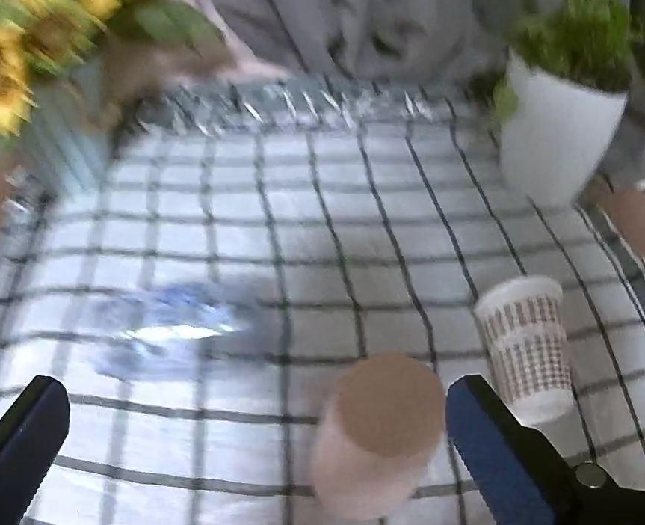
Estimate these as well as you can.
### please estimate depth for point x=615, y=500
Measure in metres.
around 0.063 metres

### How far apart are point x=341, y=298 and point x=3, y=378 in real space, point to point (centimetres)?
around 29.8 centimetres

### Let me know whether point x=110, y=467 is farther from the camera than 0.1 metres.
yes

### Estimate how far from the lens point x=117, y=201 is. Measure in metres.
around 0.467 metres

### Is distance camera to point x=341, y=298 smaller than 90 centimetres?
yes

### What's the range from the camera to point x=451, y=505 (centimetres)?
around 27.0 centimetres

